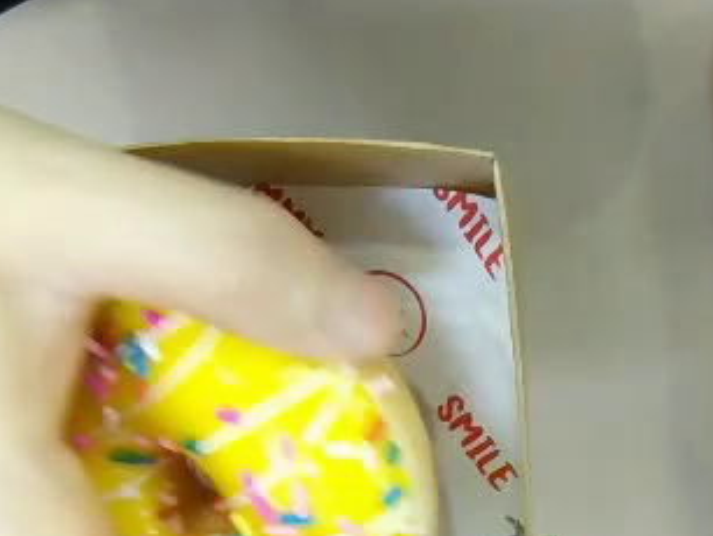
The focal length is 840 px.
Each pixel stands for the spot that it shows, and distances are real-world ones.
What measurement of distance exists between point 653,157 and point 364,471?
0.722ft

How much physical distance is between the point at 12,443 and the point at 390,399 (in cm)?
7.0

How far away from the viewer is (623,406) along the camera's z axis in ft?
1.16

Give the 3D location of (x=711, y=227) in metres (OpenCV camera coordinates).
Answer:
(0.144, -0.019, 0.325)

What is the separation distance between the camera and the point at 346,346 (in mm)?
151

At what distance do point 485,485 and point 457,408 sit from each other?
0.052 feet

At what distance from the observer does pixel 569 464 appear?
0.37 meters

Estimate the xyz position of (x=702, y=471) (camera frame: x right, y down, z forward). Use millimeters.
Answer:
(155, 91, 350)

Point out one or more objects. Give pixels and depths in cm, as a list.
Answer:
- box wall [443,166]: 15.0 cm
- yellow donut [262,499]: 16.6 cm

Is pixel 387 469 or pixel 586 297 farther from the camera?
pixel 586 297

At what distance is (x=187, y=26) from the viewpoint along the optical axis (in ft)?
1.23

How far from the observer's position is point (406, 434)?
6.23 inches

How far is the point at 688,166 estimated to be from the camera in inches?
12.68

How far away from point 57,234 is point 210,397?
1.85 inches

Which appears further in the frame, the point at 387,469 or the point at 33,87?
the point at 33,87

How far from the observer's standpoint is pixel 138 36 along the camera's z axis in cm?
38.2

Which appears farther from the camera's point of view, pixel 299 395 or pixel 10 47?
pixel 10 47

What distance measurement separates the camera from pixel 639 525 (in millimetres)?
366
